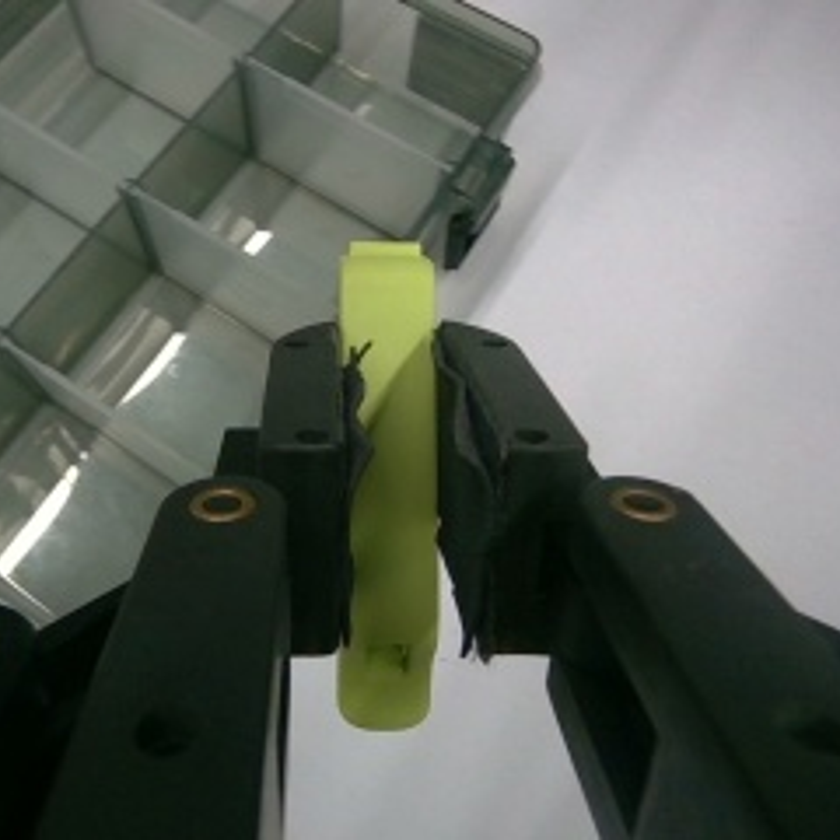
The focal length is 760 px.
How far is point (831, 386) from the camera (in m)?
0.222
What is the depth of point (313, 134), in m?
0.210
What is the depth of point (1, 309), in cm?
21.9
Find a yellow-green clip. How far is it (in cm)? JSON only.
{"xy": [390, 474], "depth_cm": 9.4}
